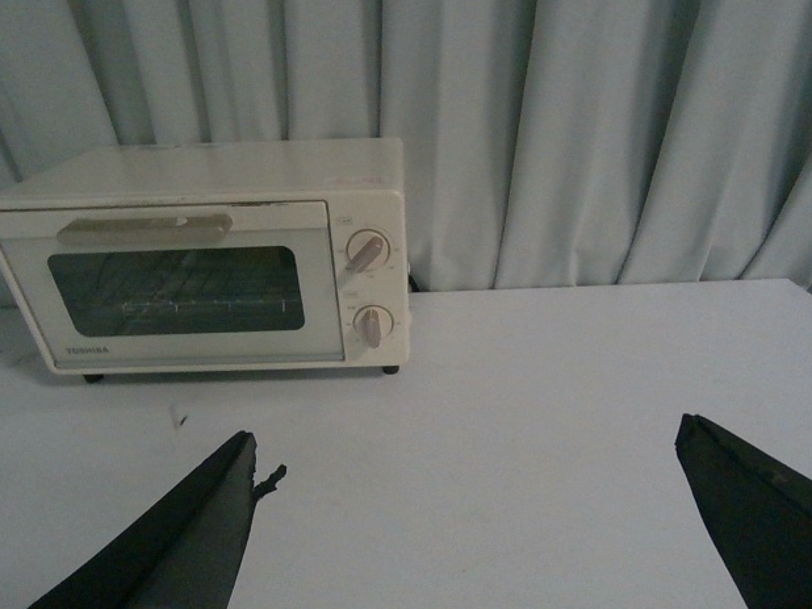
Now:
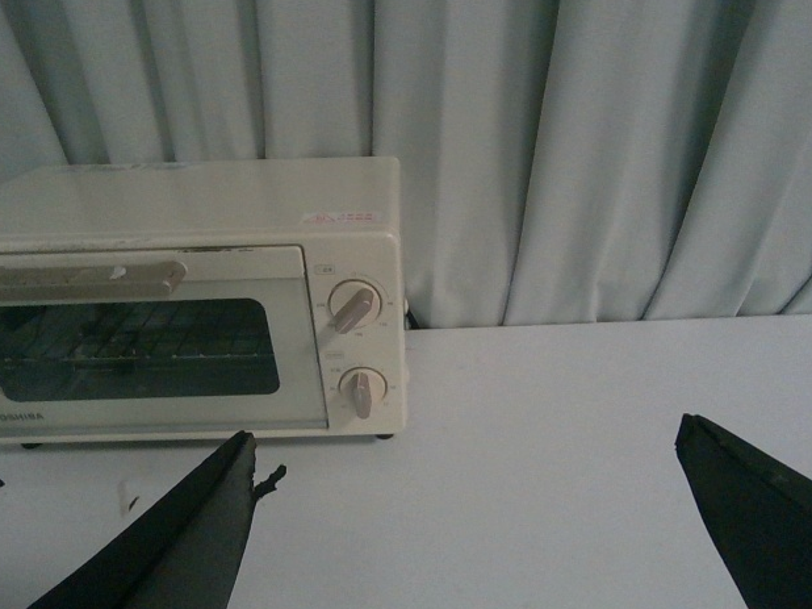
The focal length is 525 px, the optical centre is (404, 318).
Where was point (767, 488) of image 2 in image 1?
on the gripper
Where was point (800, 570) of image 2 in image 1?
on the gripper
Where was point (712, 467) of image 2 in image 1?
on the gripper
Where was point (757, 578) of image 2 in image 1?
on the gripper
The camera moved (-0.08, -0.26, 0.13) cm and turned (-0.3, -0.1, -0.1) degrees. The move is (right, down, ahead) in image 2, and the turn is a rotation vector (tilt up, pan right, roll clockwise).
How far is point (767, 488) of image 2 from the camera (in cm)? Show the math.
Same point in image 1: it moves with the camera, so can't triangulate
Depth ≈ 7.8 cm
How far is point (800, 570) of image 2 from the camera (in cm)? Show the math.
Same point in image 1: it moves with the camera, so can't triangulate
Depth ≈ 7.3 cm
